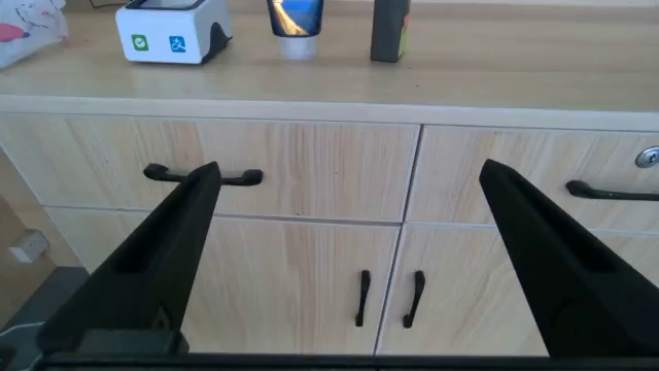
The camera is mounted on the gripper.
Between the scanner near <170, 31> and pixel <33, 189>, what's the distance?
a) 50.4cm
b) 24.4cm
b) 24.4cm

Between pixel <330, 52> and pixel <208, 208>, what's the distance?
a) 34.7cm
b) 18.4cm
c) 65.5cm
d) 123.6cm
a) 34.7cm

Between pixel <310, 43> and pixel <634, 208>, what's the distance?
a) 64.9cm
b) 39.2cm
b) 39.2cm

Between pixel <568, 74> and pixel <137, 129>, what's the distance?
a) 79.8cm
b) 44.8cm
b) 44.8cm

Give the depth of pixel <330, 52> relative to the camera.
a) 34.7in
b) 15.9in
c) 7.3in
b) 15.9in

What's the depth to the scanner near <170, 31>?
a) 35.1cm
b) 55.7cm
a) 35.1cm

